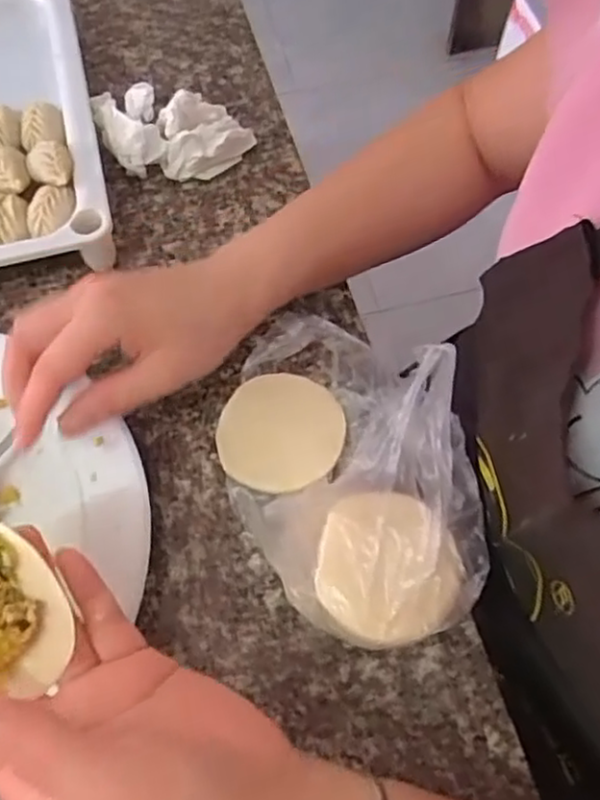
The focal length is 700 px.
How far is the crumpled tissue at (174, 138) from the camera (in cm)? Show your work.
Edges: (95, 124), (256, 141)
Actual span ≈ 11.5 cm
Span in the image = √((256 - 95)² + (141 - 124)²) = 162 px
Distance from the camera = focal length × actual span / span in the image = 700 × 11.5 / 162 = 49.7 cm
